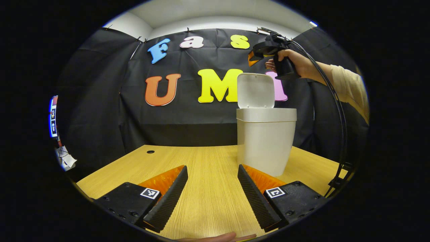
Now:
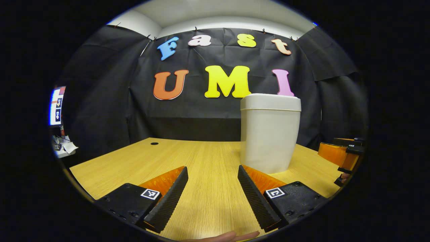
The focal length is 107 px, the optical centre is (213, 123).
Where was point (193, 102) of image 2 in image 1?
[186, 108]
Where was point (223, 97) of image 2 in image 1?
[217, 102]
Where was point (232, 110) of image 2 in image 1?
[227, 114]
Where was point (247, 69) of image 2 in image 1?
[240, 72]
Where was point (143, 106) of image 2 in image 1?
[136, 113]
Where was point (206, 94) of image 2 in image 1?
[199, 100]
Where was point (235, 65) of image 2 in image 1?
[229, 68]
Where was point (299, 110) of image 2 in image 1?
[295, 117]
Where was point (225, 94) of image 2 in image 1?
[219, 99]
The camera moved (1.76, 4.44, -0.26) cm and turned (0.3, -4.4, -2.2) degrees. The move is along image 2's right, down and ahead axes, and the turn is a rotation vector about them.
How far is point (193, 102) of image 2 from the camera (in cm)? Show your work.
Match in image 1: (186, 108)
Lens distortion: small
With the camera's turn undone = (186, 108) rotated by (-0.3, 4.4, 2.2) degrees = (195, 108)
Parallax in y = 108 - 102 = 6 px, too small to triangulate
Depth by eye ≈ 72.2 cm
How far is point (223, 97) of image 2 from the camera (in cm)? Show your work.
Match in image 1: (217, 102)
Lens distortion: small
With the camera's turn undone = (217, 102) rotated by (-0.3, 4.4, 2.2) degrees = (226, 103)
Parallax in y = 103 - 97 = 6 px, too small to triangulate
Depth by eye ≈ 71.8 cm
